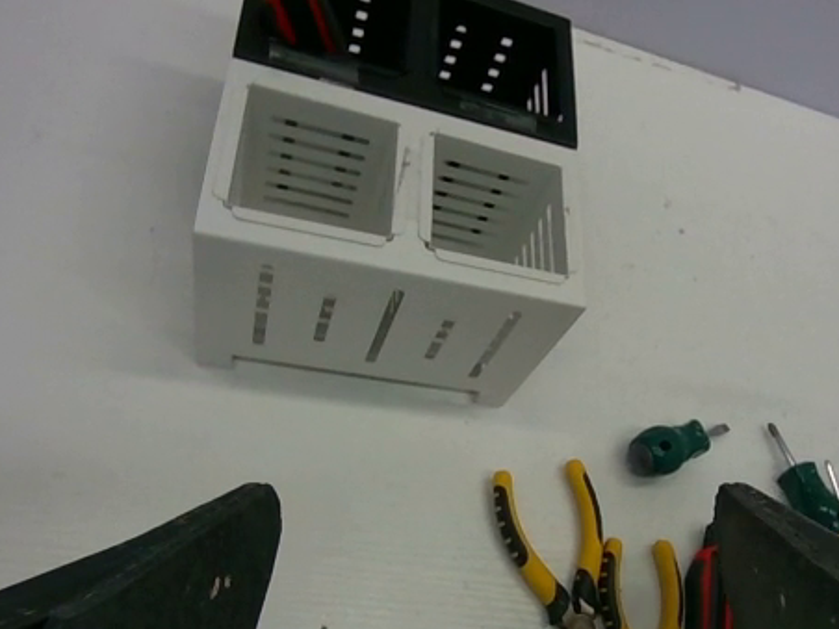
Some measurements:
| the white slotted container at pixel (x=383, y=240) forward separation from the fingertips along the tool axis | 192mm |
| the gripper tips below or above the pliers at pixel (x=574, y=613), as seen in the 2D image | above |
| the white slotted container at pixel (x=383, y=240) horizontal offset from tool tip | left 58mm |
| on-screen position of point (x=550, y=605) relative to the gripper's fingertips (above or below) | below |
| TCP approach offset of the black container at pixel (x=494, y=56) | 382mm |
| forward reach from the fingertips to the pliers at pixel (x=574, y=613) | 100mm |
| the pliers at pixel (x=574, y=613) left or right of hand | right |
